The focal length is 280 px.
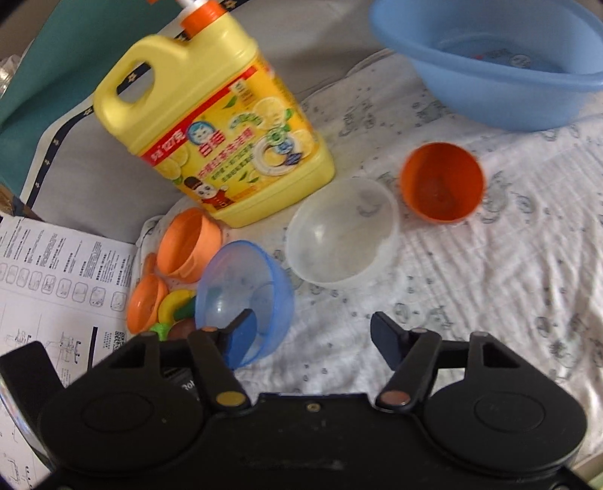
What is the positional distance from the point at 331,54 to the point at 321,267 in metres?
0.271

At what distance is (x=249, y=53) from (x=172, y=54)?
6.1 cm

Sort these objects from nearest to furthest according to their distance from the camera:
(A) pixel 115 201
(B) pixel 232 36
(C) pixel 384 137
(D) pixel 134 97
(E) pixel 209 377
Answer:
1. (E) pixel 209 377
2. (B) pixel 232 36
3. (C) pixel 384 137
4. (D) pixel 134 97
5. (A) pixel 115 201

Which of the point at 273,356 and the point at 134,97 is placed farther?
the point at 134,97

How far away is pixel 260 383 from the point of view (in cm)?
22.2

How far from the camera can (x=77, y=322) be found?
1.222ft

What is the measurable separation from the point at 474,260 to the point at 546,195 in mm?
89

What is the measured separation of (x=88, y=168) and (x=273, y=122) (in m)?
0.404

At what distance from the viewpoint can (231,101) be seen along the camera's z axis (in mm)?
192

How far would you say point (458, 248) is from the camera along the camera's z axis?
192 millimetres

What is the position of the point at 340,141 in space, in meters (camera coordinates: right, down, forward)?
(0.032, -0.122, 0.299)

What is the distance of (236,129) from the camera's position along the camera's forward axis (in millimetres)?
212

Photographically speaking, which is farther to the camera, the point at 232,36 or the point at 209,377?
the point at 232,36

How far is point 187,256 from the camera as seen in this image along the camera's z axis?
0.340m

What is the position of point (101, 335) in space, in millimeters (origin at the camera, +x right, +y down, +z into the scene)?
(-385, 158, 388)

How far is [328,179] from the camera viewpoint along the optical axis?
0.282 meters

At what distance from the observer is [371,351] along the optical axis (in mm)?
193
